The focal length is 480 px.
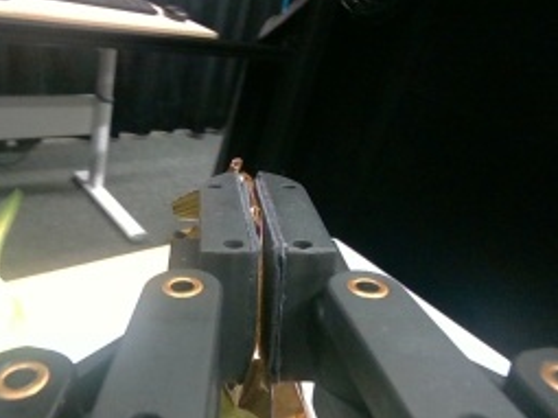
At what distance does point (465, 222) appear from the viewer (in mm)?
1102

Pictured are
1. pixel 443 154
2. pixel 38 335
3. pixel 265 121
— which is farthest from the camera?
pixel 265 121

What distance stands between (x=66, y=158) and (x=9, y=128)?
51.0cm

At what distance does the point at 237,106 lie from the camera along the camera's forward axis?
1.36 m

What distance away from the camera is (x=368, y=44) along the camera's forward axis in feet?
4.08

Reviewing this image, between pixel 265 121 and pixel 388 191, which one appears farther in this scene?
pixel 265 121

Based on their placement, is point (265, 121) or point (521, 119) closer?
point (521, 119)

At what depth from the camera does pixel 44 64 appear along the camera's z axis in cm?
185.7

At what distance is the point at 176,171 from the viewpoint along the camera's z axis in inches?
87.95

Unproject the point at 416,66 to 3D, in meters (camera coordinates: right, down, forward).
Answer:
(0.312, -0.328, 1.160)

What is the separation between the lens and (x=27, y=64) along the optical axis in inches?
70.87

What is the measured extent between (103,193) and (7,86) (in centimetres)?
57.8

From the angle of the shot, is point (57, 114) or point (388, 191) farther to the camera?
point (57, 114)

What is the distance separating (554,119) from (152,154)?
180.1cm

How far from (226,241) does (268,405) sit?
3.5 centimetres

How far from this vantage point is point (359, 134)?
50.60 inches

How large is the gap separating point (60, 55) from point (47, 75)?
99 mm

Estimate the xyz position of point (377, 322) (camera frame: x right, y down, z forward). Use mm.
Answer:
(14, 16, 69)

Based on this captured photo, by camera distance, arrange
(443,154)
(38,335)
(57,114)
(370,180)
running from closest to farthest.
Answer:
(38,335), (443,154), (370,180), (57,114)

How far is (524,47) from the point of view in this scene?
3.282 ft

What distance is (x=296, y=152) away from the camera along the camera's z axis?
1458 millimetres

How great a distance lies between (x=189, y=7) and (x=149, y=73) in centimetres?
37.6

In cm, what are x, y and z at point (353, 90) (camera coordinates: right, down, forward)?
(18.7, -30.7, 128.8)
